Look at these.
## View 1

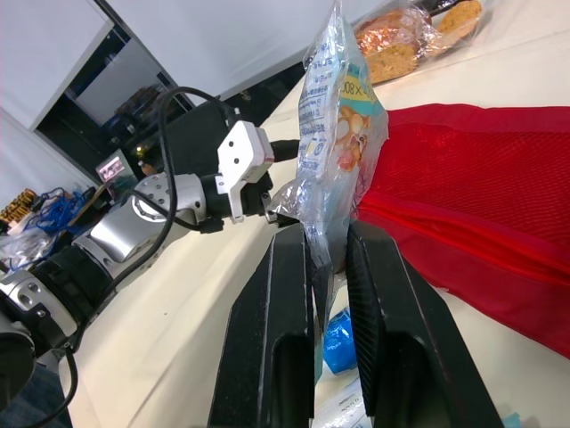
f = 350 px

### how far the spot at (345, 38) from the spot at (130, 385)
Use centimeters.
45.3 cm or so.

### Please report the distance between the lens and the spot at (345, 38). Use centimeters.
The camera is 9.3 cm from the spot at (345, 38).

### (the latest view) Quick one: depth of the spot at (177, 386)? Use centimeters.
Roughly 35.8 cm.

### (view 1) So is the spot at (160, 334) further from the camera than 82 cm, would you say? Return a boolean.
false

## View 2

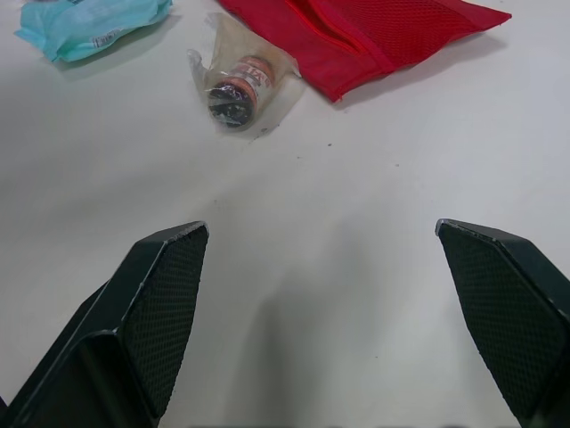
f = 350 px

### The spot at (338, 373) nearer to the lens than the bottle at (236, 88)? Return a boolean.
true

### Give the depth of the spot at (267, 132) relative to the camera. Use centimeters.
Its depth is about 19.7 cm.

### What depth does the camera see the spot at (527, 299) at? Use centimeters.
Its depth is about 6.4 cm.

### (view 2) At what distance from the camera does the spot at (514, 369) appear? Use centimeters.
Roughly 6.9 cm from the viewpoint.

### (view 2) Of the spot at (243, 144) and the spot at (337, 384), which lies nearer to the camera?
The spot at (337, 384) is closest.

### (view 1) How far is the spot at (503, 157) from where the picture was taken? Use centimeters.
Somewhere near 28.0 cm.

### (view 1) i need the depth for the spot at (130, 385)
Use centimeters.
Maybe 41.2 cm.

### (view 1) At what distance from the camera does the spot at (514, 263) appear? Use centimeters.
Somewhere near 21.3 cm.

